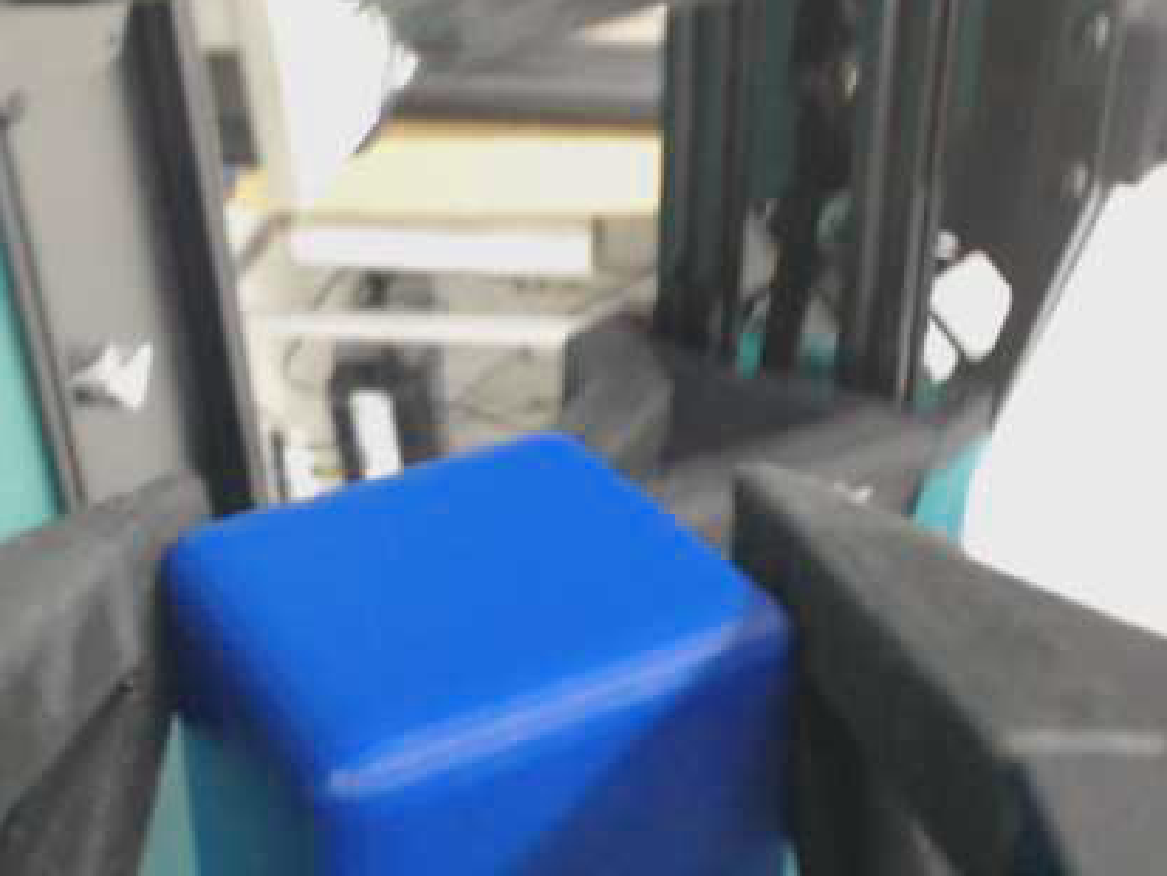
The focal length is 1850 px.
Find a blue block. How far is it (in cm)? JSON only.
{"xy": [484, 699], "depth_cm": 12.7}
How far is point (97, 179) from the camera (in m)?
0.72
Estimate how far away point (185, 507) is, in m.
0.15
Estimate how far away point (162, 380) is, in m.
0.79
